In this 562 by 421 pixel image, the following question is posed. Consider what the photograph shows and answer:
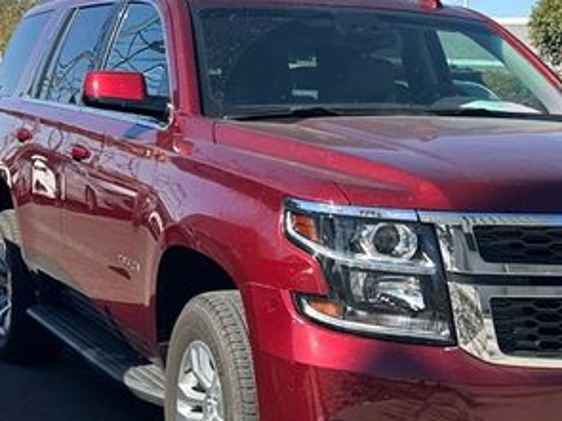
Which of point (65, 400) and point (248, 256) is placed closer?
point (248, 256)

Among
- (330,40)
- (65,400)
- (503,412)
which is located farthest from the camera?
(65,400)

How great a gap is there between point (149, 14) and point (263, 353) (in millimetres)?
2157

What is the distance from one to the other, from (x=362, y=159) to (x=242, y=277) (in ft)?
1.74

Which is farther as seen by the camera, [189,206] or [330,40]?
[330,40]

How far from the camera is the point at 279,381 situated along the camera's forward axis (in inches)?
141

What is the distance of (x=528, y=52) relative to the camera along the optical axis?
221 inches

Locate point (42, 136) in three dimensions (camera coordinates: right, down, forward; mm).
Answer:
(-1183, -368, 6163)

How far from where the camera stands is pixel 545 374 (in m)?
3.44

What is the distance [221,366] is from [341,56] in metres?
1.76

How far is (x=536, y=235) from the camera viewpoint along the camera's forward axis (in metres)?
3.49

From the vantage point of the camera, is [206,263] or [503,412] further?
[206,263]

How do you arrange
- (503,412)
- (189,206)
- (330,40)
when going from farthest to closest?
(330,40), (189,206), (503,412)

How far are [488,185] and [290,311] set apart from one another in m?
0.70

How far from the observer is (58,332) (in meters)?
5.81

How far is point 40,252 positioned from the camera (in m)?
6.25

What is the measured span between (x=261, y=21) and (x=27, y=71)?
2241mm

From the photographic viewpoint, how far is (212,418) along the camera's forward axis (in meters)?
4.10

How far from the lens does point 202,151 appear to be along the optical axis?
172 inches

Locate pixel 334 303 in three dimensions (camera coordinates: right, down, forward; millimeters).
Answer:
(155, 271, 3498)

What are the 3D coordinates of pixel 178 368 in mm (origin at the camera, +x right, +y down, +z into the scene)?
(-362, 558, 4280)

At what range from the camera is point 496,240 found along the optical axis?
11.4 feet

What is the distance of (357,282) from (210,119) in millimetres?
1303
